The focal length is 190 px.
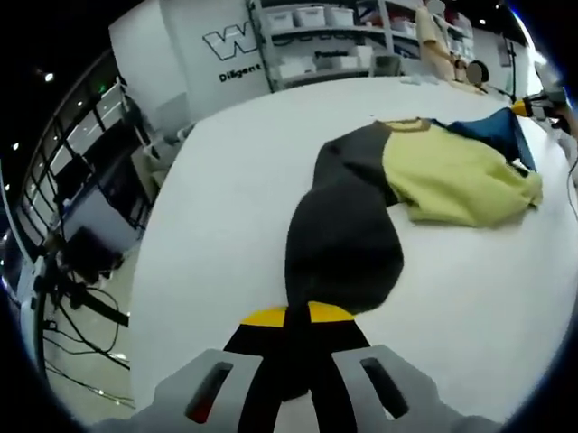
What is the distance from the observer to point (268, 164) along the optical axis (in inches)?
11.48

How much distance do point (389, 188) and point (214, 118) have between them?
0.764 m

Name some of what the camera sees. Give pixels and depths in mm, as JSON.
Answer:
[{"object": "white round table", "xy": [217, 207], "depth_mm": 246}]

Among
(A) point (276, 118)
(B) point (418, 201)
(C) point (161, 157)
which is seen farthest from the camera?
(C) point (161, 157)

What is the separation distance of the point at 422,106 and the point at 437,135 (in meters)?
0.234

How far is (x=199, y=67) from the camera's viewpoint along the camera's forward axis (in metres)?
1.568

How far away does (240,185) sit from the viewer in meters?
0.271

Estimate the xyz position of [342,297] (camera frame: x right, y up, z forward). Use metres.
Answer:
(0.033, -0.054, 0.117)

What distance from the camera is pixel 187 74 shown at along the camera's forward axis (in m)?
1.563

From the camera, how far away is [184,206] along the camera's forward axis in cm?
27.1

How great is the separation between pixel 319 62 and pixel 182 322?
2.884m

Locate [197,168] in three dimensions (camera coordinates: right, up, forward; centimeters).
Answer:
(-20.0, 10.0, 35.7)

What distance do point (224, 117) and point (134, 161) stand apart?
5.179ft

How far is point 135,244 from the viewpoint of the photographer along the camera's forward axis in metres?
1.463

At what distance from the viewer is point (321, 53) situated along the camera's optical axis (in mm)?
1880

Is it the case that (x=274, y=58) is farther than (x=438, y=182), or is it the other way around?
(x=274, y=58)

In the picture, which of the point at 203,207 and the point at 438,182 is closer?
the point at 438,182

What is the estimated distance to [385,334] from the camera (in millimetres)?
108
